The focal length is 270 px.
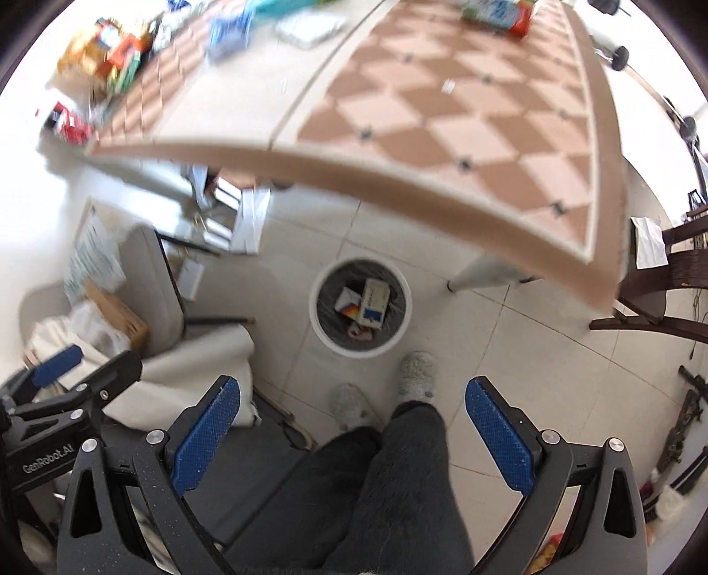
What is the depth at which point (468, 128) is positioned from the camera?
17.9cm

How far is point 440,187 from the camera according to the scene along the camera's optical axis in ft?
0.599

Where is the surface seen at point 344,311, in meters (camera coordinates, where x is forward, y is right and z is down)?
(0.802, -0.022, 0.031)

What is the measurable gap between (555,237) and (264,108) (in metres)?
0.292

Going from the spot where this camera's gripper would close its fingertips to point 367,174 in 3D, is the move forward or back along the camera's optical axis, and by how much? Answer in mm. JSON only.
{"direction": "forward", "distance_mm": 66}

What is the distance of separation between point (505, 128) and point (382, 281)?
0.634 metres

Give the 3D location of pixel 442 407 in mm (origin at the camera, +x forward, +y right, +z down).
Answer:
(845, 307, 360)

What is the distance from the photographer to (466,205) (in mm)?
179

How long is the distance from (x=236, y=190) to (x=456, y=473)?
4.558 feet

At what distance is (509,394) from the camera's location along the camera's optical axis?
0.801m

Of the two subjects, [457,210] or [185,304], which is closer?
[457,210]

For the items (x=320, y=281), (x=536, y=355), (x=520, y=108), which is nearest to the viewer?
(x=520, y=108)

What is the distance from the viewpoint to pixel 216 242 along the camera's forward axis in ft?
3.029

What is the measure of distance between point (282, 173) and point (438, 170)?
0.427 feet

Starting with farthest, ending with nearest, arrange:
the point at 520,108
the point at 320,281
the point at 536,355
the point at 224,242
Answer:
the point at 224,242, the point at 536,355, the point at 320,281, the point at 520,108

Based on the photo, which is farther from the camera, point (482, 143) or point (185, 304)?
point (185, 304)

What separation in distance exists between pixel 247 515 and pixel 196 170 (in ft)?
3.728

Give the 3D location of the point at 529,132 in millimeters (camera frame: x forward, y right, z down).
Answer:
(167, 154, -147)

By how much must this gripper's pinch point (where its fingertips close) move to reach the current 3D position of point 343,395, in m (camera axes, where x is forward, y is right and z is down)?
(0.735, -0.031, 0.275)

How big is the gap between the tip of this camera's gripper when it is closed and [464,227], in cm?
13.4

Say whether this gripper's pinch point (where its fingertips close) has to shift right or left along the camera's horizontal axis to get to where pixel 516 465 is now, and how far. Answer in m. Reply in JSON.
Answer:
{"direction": "right", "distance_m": 0.051}

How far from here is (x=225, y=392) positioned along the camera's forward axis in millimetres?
96

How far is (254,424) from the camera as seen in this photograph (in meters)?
0.758

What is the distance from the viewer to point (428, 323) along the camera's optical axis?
87.3 cm

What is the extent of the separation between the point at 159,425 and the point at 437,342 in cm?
84.9

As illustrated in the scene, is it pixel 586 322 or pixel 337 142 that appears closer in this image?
pixel 337 142

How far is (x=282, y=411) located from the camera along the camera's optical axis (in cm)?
93.3
